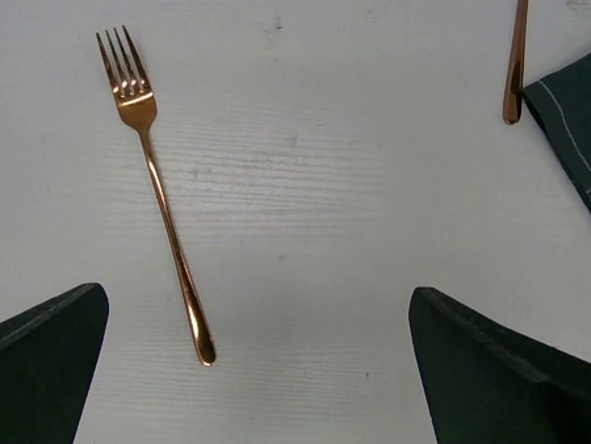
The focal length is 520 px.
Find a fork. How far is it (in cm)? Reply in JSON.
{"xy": [129, 82], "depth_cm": 31.6}
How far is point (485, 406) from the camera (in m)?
0.097
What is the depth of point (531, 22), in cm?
32.3
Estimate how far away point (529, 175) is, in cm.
32.5
